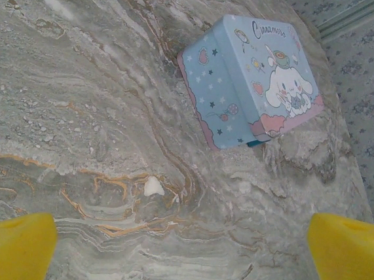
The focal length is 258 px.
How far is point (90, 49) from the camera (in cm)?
22.9
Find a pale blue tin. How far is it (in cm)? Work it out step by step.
Location: (252, 78)
Edges: (224, 16), (271, 138)
Span in the image = sqrt((271 - 224)**2 + (138 - 16)**2) = 131 px
Real span ~ 12.4 cm
Depth = focal length * real span / span in the image = 258 * 12.4 / 131 = 24.4 cm
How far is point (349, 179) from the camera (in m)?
0.541
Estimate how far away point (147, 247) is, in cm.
21.2
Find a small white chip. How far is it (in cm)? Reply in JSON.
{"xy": [153, 185], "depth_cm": 23.2}
